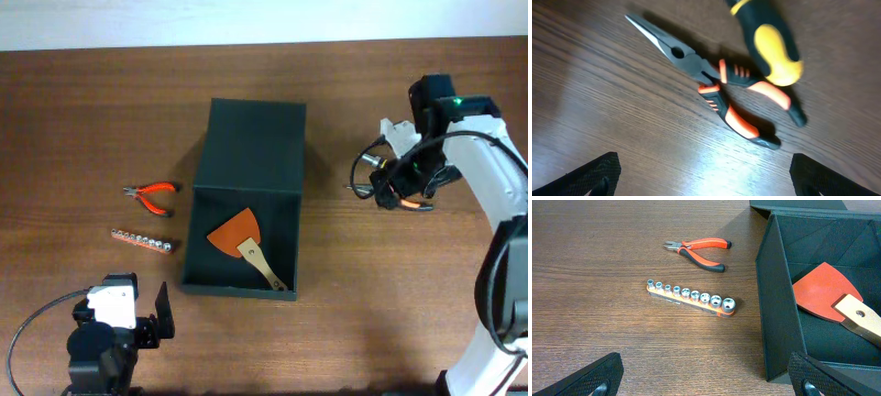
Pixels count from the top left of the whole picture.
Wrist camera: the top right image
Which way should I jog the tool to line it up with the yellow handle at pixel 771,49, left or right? Right.
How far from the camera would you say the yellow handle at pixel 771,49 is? 11.2 cm.
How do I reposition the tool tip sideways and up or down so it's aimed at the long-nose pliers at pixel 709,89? 0.3 cm to the right; 1.8 cm up.
